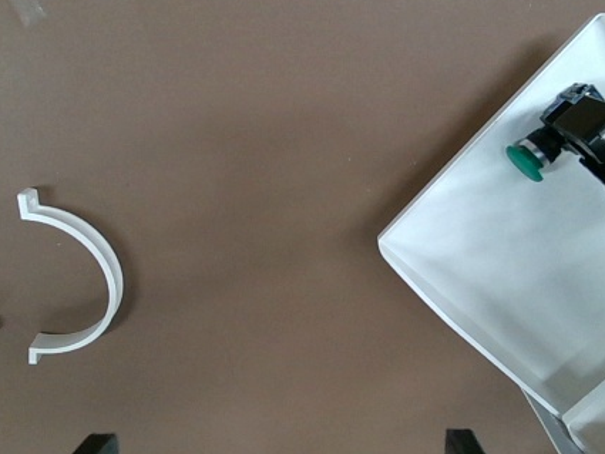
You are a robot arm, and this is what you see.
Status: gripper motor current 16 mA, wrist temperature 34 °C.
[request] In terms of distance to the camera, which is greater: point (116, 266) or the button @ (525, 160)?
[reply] point (116, 266)
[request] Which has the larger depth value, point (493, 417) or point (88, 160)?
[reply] point (493, 417)
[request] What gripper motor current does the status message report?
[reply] 16 mA
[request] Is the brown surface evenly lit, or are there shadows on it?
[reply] The light is soft, with visible shadows on the surface.
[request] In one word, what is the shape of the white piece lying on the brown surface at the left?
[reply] Curved
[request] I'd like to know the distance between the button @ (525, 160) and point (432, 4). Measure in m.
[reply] approximately 0.164 meters
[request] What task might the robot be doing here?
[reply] It may be about to pick up the curved white piece or the item in the white tray, but the photo doesn't make the task certain.
